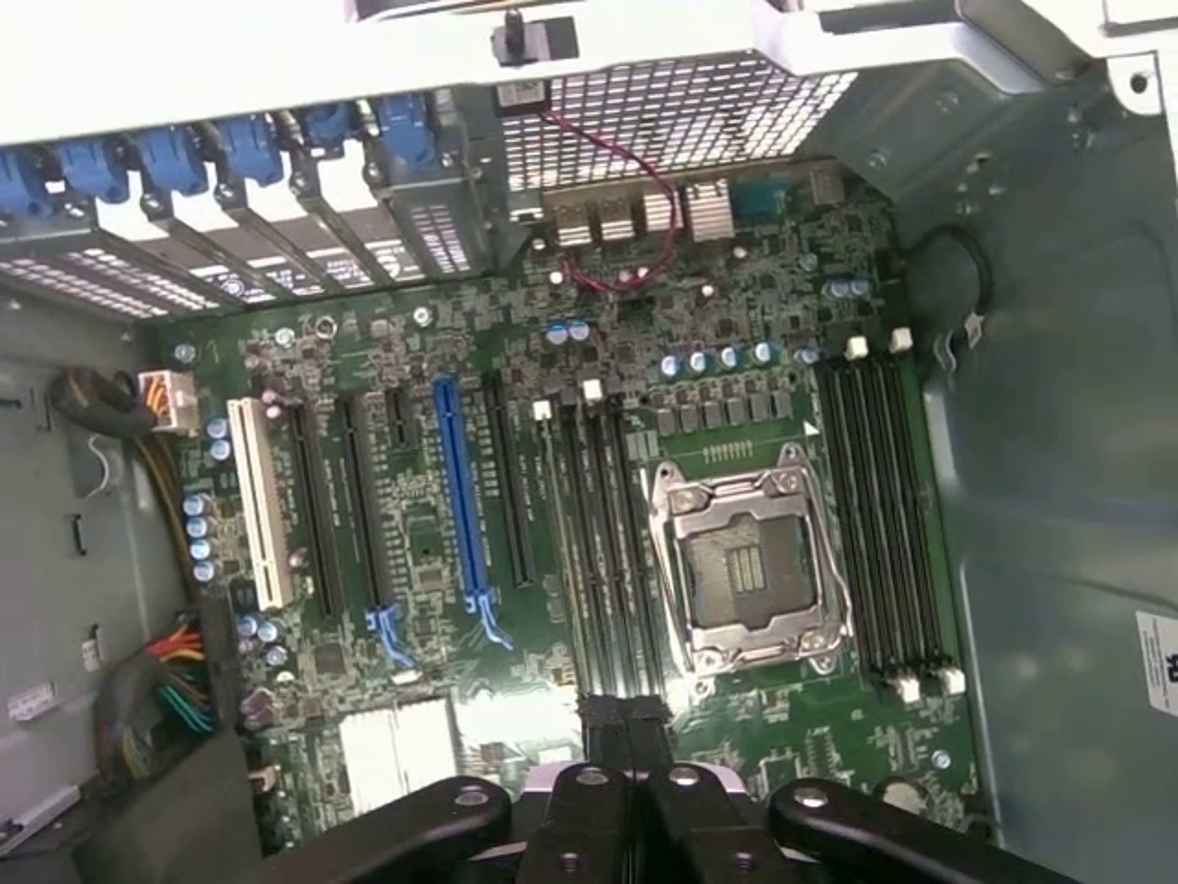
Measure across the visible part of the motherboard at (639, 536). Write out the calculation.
True size ≈ 31.3 cm
Endpoints: (222, 601), (933, 491)
Size in pixels = sqrt((933 - 222)^2 + (601 - 491)^2) = 719 px
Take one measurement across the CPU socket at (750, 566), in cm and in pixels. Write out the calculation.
True size ≈ 8.3 cm
Endpoints: (733, 476), (768, 662)
Size in pixels = sqrt((768 - 733)^2 + (662 - 476)^2) = 189 px
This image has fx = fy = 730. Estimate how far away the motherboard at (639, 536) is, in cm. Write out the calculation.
Depth = focal length * true size / size in pixels = 730 * 31.3 / 719 = 31.8 cm
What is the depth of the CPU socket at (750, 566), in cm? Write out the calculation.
Depth = focal length * true size / size in pixels = 730 * 8.3 / 189 = 32.1 cm
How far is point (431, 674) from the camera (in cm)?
31.1
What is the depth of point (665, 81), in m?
0.21
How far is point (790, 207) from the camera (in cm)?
32.2
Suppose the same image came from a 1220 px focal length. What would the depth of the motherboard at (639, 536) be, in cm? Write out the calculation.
Depth = focal length * true size / size in pixels = 1220 * 31.3 / 719 = 53.1 cm
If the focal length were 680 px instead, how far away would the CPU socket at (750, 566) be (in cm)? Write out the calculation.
Depth = focal length * true size / size in pixels = 680 * 8.3 / 189 = 29.9 cm
